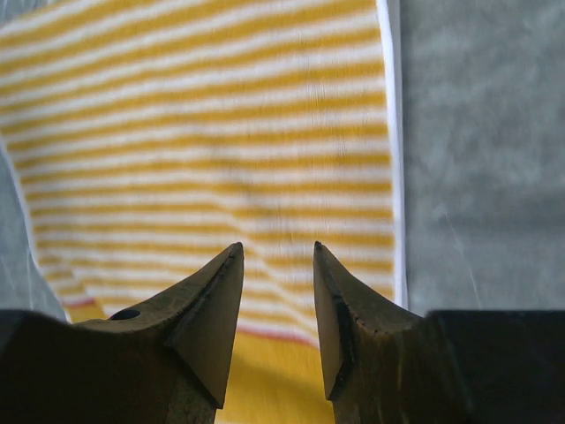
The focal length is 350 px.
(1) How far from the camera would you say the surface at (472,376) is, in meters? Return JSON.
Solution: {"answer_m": 0.030}
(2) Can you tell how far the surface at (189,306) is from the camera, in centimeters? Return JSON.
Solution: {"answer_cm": 8.2}
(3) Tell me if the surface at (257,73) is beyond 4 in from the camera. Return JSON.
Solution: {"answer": true}
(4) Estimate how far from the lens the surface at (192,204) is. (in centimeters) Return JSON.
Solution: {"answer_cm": 26.1}
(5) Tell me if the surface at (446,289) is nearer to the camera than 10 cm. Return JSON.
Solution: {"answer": false}
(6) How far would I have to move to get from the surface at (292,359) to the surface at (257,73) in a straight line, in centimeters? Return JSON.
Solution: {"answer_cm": 20.0}
